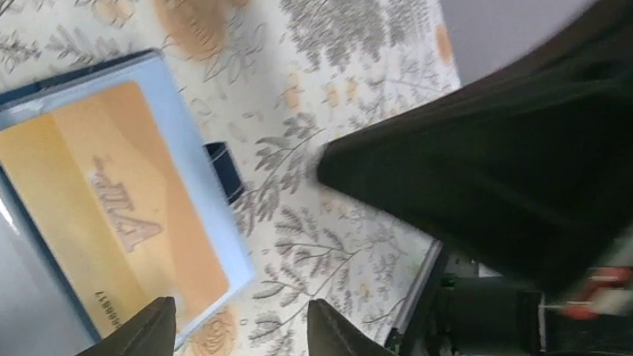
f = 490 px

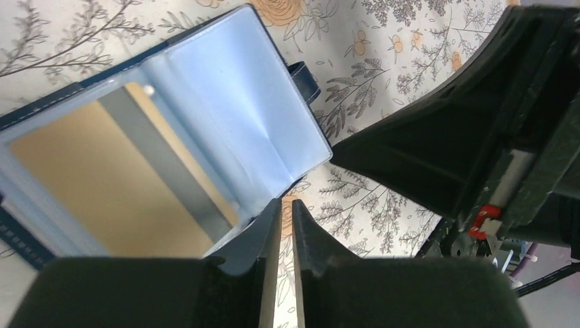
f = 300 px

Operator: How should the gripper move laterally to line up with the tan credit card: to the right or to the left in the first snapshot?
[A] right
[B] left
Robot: B
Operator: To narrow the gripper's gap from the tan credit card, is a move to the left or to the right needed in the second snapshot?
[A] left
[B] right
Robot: A
